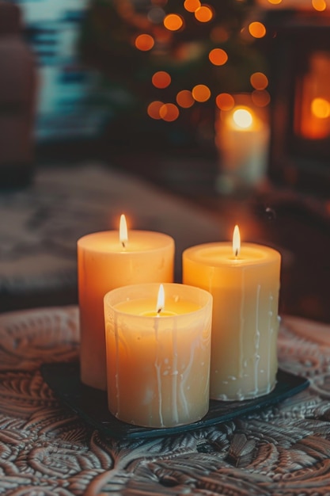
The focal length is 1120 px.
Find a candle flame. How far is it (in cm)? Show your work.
Location: (123, 230)
Edges: (123, 214), (123, 247)
Span in pixels = 247 − 214 = 33 px
Real span ≈ 2.4 cm
Distance from the camera = focal length × real span ÷ span in pixels = 1120 × 2.4 ÷ 33 = 81.5 cm
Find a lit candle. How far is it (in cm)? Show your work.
Location: (111, 274)
Edges: (81, 377), (136, 231)
Span in pixels = √((136 − 81)² + (377 − 231)²) = 156 px
Real span ≈ 11.2 cm
Distance from the camera = focal length × real span ÷ span in pixels = 1120 × 11.2 ÷ 156 = 80.4 cm
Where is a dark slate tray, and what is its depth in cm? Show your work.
Location: (119, 429)
Edges: (53, 391), (307, 386)
Span in pixels = √((307 − 53)² + (391 − 386)²) = 254 px
Real span ≈ 17.8 cm
Distance from the camera = focal length × real span ÷ span in pixels = 1120 × 17.8 ÷ 254 = 78.5 cm
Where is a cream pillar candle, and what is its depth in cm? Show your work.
Location: (240, 314)
Edges: (229, 242), (249, 396)
Span in pixels = √((249 − 229)² + (396 − 242)²) = 155 px
Real span ≈ 10.9 cm
Distance from the camera = focal length × real span ÷ span in pixels = 1120 × 10.9 ÷ 155 = 78.8 cm
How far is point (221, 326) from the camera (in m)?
0.79
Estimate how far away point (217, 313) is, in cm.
78.7
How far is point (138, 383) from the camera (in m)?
0.74
